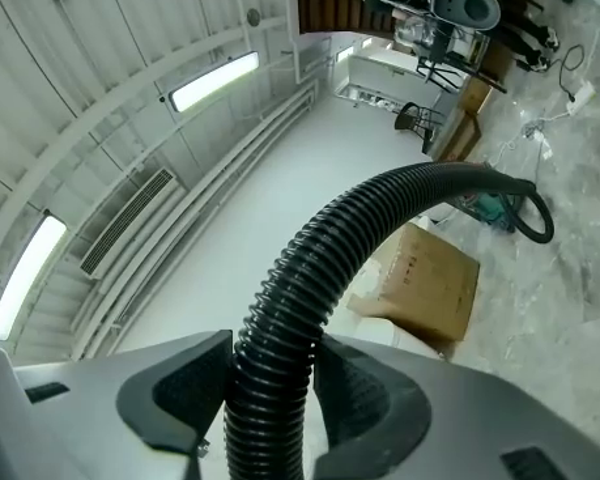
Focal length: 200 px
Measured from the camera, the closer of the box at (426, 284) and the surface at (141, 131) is the box at (426, 284).
